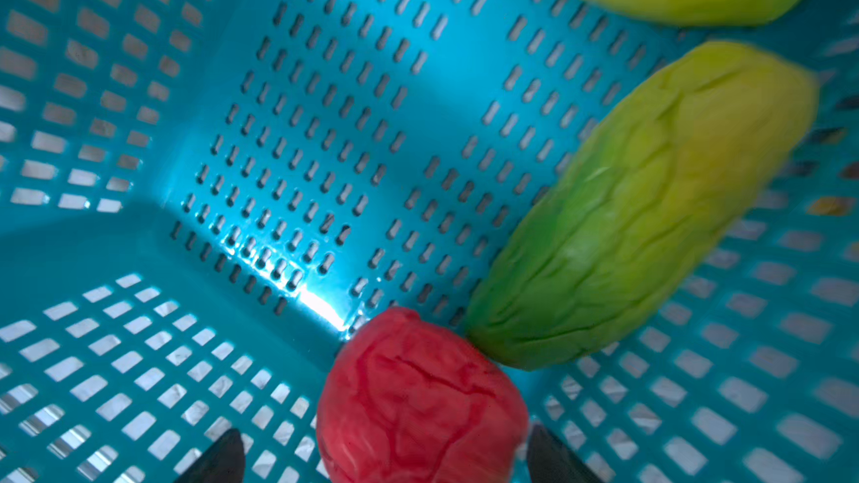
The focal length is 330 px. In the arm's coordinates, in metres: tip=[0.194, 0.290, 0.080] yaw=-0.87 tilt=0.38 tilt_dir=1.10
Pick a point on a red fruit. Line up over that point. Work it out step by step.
Red fruit: at (419, 424)
Where the gripper would land: (382, 444)
Gap right in the picture ≈ 0.011 m
Gap up in the picture ≈ 0.005 m
Picture right, in the arm's axes = (cos(yaw), sin(yaw)) = (cos(-0.87), sin(-0.87)) = (0.645, -0.764)
Picture up, in the arm's axes = (-sin(yaw), cos(yaw)) = (0.764, 0.645)
Move = gap right · picture right + gap up · picture up = 0.011 · (0.645, -0.764) + 0.005 · (0.764, 0.645) = (0.011, -0.005) m
New position = tip + move = (0.194, 0.290) + (0.011, -0.005) = (0.205, 0.285) m
Distance to move = √(0.011² + (-0.005)²) = 0.012 m
Lined up before moving (within 0.02 m)? 0.012 < 0.02, so yes
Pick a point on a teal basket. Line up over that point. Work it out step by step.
Teal basket: at (73, 115)
Where the gripper would land: (382, 444)
Gap right in the picture ≈ -0.121 m
Gap up in the picture ≈ 0.095 m
Picture right, in the arm's axes = (cos(yaw), sin(yaw)) = (cos(-0.87), sin(-0.87)) = (0.645, -0.764)
Picture up, in the arm's axes = (-sin(yaw), cos(yaw)) = (0.764, 0.645)
Move = gap right · picture right + gap up · picture up = -0.121 · (0.645, -0.764) + 0.095 · (0.764, 0.645) = (-0.005, 0.154) m
New position = tip + move = (0.194, 0.290) + (-0.005, 0.154) = (0.189, 0.444) m
Distance to move = √((-0.005)² + 0.154²) = 0.154 m
Lined up before moving (within 0.02 m)? 0.154 ≥ 0.02, so no
